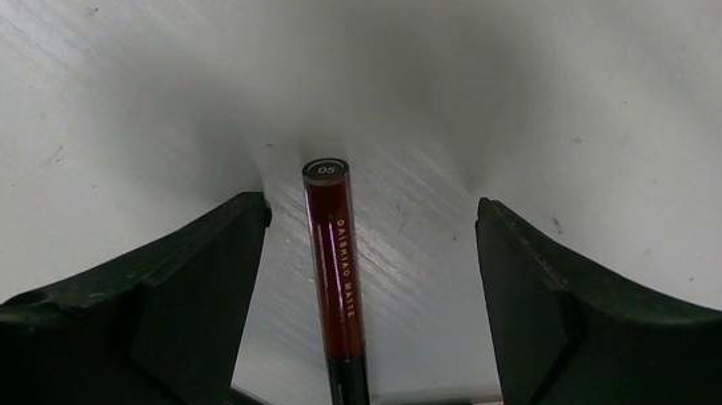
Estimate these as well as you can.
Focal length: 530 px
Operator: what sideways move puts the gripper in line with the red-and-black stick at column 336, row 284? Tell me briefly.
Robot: 9 mm left or so.
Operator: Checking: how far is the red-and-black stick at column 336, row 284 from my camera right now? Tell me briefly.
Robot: That's 154 mm.
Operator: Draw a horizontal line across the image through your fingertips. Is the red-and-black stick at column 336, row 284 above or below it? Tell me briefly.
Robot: The red-and-black stick at column 336, row 284 appears below the fingertips in the image.
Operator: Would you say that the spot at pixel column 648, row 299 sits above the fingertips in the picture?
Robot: No.
